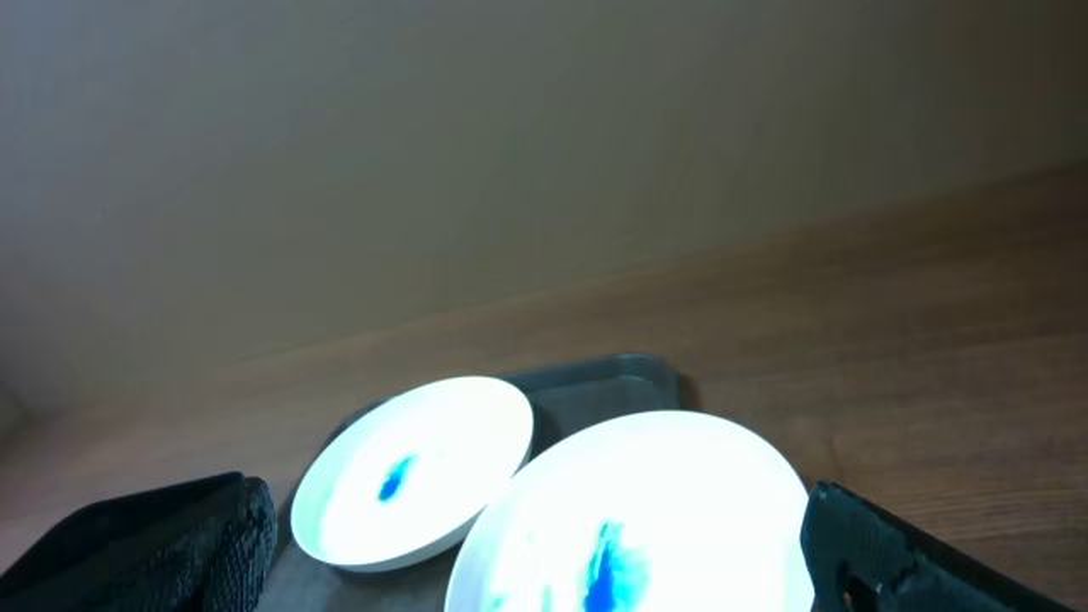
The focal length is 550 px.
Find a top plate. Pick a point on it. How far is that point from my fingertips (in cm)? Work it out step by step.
Where the fingertips would meet: at (537, 506), depth: about 9.5 cm
Top plate: at (398, 485), depth: about 40.3 cm
Ahead = object depth - fingertip depth = 40.3 - 9.5 = 30.8 cm
Right of the fingertips: about -10.3 cm
Down from the fingertips: about 9.8 cm
Total distance = sqrt(ahead^2 + right^2 + down^2) = sqrt(30.8^2 + (-10.3)^2 + 9.8^2) = 33.9 cm
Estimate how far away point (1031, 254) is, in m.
0.412
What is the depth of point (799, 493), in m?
0.271
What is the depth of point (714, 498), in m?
0.297
